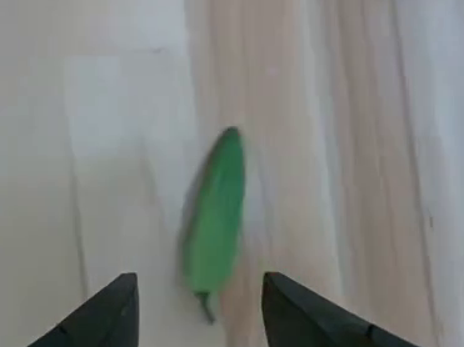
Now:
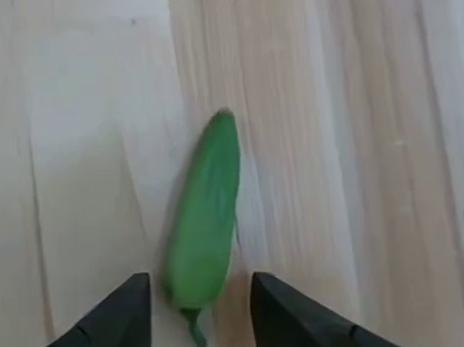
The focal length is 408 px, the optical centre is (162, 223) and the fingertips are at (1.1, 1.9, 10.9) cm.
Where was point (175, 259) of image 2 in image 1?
[192, 249]
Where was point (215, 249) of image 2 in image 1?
[224, 243]
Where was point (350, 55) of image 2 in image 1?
[339, 78]
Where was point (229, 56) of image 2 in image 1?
[237, 81]
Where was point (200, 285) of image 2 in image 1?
[212, 273]
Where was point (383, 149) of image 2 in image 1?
[363, 156]
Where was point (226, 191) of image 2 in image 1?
[235, 195]
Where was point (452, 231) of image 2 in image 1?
[419, 229]
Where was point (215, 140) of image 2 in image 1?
[225, 154]
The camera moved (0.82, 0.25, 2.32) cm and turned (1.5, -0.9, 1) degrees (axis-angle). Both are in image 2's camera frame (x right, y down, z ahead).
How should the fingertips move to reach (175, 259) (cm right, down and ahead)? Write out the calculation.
In image 1: (192, 249)
Lens distortion: small
Corrected for the turn = (192, 249) rotated by (-1.5, 0.9, -1) degrees = (199, 259)
Shift in x = 199 - 175 = 24 px
Pixels from centre = 199 - 162 = 37 px
Depth = (focal length * move right - pixels from centre * move ahead) / shift = (408 * 0.82 - 37 * 2.32) / 24 = (334.56 - 85.84) / 24 = 248.72 / 24 = 10.4 cm
Right of the camera = (x - centre x) * depth / focal length = (175 - 162) * 10.4 / 408 = 0.3 cm
Down from the camera = (y - centre y) * depth / focal length = (259 - 223) * 10.4 / 408 = 0.9 cm
Offset = (right, down, depth) - fingertips = (0.3, 0.9, 10.4) - (1.1, 1.9, 10.9) = (-0.8, -1.0, -0.5) cm
Is that point where the fingertips would close? maybe
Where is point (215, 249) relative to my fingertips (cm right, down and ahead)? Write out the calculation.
In image 1: (224, 243)
Lens distortion: small
Corrected for the turn = (224, 243) rotated by (-1.5, 0.9, -1) degrees = (231, 253)
Shift in x = 231 - 215 = 16 px
Pixels from centre = 231 - 162 = 69 px
Depth = (focal length * move right - pixels from centre * move ahead) / shift = (408 * 0.82 - 69 * 2.32) / 16 = (334.56 - 160.08) / 16 = 174.48 / 16 = 10.9 cm
Right of the camera = (x - centre x) * depth / focal length = (215 - 162) * 10.9 / 408 = 1.4 cm
Down from the camera = (y - centre y) * depth / focal length = (249 - 223) * 10.9 / 408 = 0.7 cm
Offset = (right, down, depth) - fingertips = (1.4, 0.7, 10.9) - (1.1, 1.9, 10.9) = (0.3, -1.2, 0.0) cm
Is that point where the fingertips would close? maybe
